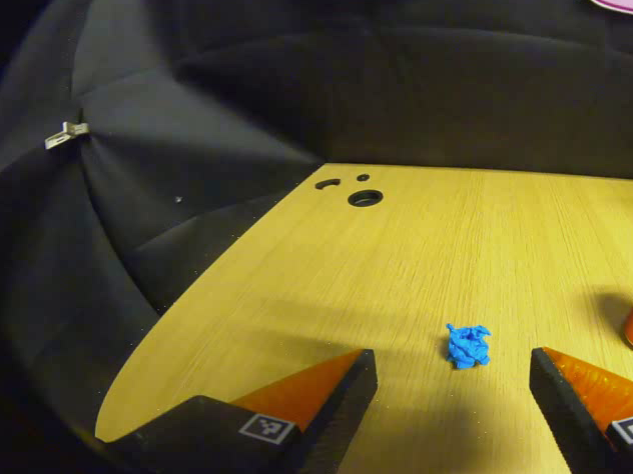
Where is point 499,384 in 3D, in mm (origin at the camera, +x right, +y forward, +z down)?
(119, 183, 127)

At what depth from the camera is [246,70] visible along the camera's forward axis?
479 mm

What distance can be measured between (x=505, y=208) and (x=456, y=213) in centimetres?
7.0

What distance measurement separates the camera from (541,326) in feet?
0.691

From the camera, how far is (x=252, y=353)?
10.73 inches

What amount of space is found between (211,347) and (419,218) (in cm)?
30.2

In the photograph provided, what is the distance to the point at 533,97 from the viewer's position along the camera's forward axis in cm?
32.4

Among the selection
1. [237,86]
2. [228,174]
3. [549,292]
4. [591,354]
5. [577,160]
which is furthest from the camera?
[228,174]

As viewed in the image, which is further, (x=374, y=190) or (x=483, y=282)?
(x=374, y=190)

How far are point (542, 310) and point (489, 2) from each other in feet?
1.371

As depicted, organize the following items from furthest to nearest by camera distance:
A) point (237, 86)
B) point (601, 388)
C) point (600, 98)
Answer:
point (237, 86) > point (600, 98) > point (601, 388)

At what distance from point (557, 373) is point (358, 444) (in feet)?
0.500

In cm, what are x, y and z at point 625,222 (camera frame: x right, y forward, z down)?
(39.1, 27.1, -1.5)

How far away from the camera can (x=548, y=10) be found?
22.1cm

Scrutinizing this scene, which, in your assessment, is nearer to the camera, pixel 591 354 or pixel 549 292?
pixel 591 354

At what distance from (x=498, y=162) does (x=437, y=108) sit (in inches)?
5.64

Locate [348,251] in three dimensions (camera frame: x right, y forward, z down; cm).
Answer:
(3.6, 37.2, 1.9)

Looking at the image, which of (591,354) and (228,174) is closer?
(591,354)

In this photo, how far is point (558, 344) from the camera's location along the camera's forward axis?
0.190m

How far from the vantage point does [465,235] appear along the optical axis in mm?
342

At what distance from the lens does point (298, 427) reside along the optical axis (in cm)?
9.1

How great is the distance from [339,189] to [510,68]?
335 mm

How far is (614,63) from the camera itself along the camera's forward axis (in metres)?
0.219
